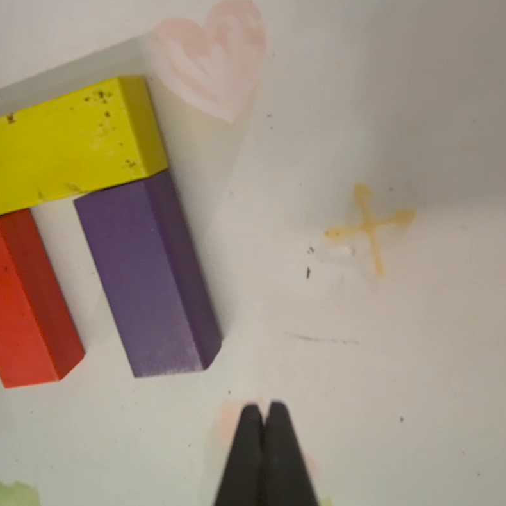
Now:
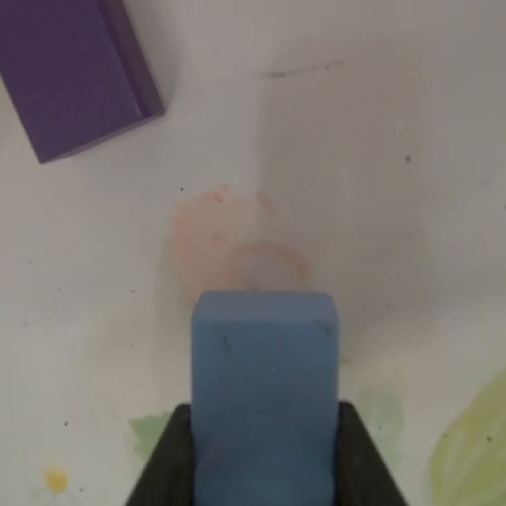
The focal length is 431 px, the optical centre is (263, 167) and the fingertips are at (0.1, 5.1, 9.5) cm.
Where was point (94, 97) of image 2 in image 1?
[170, 340]
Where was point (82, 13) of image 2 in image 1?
[169, 295]
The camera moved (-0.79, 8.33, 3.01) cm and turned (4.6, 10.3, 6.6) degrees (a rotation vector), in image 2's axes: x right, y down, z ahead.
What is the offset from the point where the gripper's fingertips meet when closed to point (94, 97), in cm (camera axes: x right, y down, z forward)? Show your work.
Same point in image 1: (170, 340)
Lens distortion: small
With the camera's turn undone = (170, 340) rotated by (-4.6, -10.3, -6.6) degrees = (105, 408)
Parallax in y = 408 - 97 = 311 px
Pixels from centre = 408 - 167 = 241 px
Depth = (focal length * move down - pixels from centre * move ahead) / parallax = (431 * 8.33 - 241 * 3.01) / 311 = (3590.23 - 725.41) / 311 = 2864.82 / 311 = 9.2 cm
Right of the camera = (x - centre x) * depth / focal length = (94 - 263) * 9.2 / 431 = -3.6 cm
Down from the camera = (y - centre y) * depth / focal length = (97 - 167) * 9.2 / 431 = -1.5 cm
Offset = (right, down, depth) - fingertips = (-3.6, -1.5, 9.2) - (0.1, 5.1, 9.5) = (-3.7, -6.6, -0.3) cm
Would the fingertips close on that exact spot? no
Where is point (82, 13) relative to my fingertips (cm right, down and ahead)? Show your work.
Same point in image 1: (169, 295)
Lens distortion: small
With the camera's turn undone = (169, 295) rotated by (-4.6, -10.3, -6.6) degrees = (99, 358)
Parallax in y = 358 - 13 = 345 px
Pixels from centre = 358 - 167 = 191 px
Depth = (focal length * move down - pixels from centre * move ahead) / parallax = (431 * 8.33 - 191 * 3.01) / 345 = (3590.23 - 574.91) / 345 = 3015.32 / 345 = 8.7 cm
Right of the camera ~ -3.7 cm
Down from the camera ~ -2.9 cm
Offset = (right, down, depth) - fingertips = (-3.7, -2.9, 8.7) - (0.1, 5.1, 9.5) = (-3.8, -8.0, -0.8) cm
Would the fingertips close on that exact spot? no
